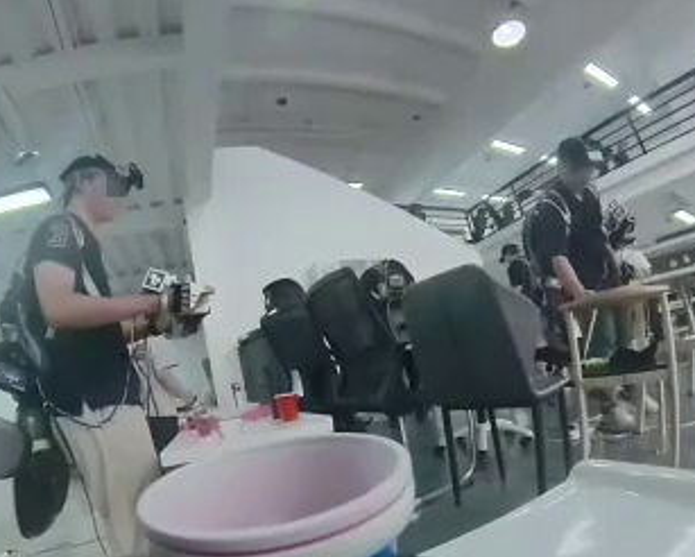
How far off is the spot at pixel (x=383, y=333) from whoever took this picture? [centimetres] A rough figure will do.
128 centimetres
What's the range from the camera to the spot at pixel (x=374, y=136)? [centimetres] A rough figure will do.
755 centimetres
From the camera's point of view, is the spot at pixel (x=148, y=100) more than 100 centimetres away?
Yes
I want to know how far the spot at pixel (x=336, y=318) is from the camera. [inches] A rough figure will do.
58 inches
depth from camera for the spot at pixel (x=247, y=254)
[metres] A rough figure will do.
3.45 metres
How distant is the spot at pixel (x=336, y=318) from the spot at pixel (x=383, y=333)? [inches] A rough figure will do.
11 inches
